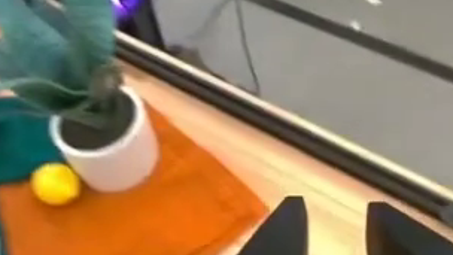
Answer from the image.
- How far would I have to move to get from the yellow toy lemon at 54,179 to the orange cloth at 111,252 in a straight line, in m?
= 0.102
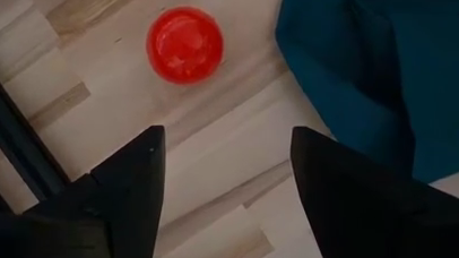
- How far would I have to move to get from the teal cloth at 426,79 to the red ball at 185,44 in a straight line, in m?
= 0.159
